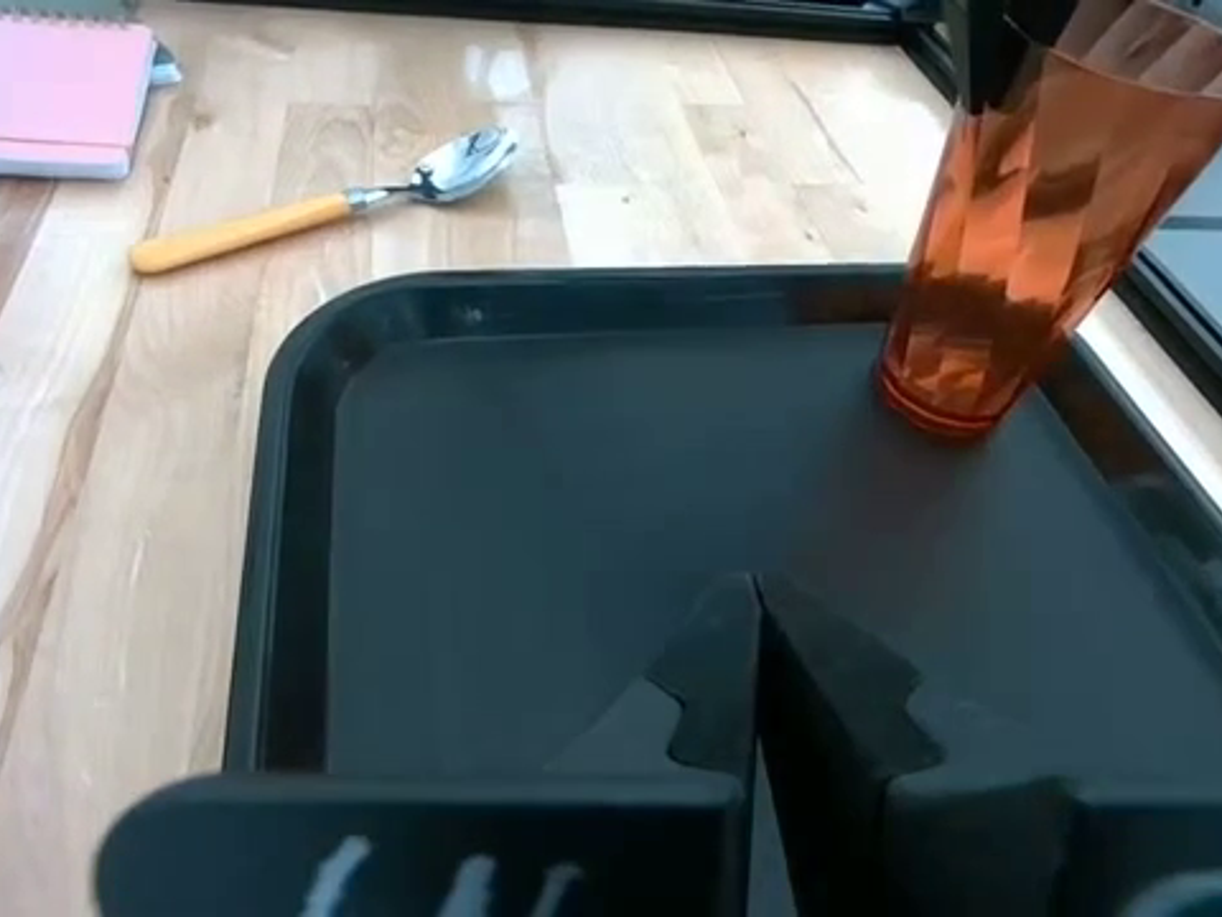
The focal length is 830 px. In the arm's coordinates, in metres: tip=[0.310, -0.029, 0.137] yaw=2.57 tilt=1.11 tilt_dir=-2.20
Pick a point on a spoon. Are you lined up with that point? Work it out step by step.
Spoon: at (451, 174)
Going straight down, the gripper lands at: (642, 913)
Offset right in the picture ~ -0.107 m
Offset up in the picture ~ 0.324 m
Picture right, in the arm's axes = (cos(yaw), sin(yaw)) = (cos(2.57), sin(2.57)) = (-0.841, 0.541)
Picture up, in the arm's axes = (-sin(yaw), cos(yaw)) = (-0.541, -0.841)
Move = offset right * picture right + offset up * picture up = -0.107 * (-0.841, 0.541) + 0.324 * (-0.541, -0.841) = (-0.085, -0.330) m
New position = tip + move = (0.310, -0.029) + (-0.085, -0.330) = (0.225, -0.359) m
Distance to move = sqrt((-0.085)**2 + (-0.330)**2) = 0.341 m
Lined up (within 0.02 m)? 0.341 >= 0.02, so no
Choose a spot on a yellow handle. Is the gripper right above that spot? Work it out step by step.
Yellow handle: at (159, 255)
Going straight down, the gripper lands at: (642, 913)
Offset right in the picture ~ -0.214 m
Offset up in the picture ~ 0.239 m
Picture right, in the arm's axes = (cos(yaw), sin(yaw)) = (cos(2.57), sin(2.57)) = (-0.841, 0.541)
Picture up, in the arm's axes = (-sin(yaw), cos(yaw)) = (-0.541, -0.841)
Move = offset right * picture right + offset up * picture up = -0.214 * (-0.841, 0.541) + 0.239 * (-0.541, -0.841) = (0.051, -0.317) m
New position = tip + move = (0.310, -0.029) + (0.051, -0.317) = (0.361, -0.346) m
Distance to move = sqrt(0.051**2 + (-0.317)**2) = 0.321 m
Lined up (within 0.02 m)? 0.321 >= 0.02, so no
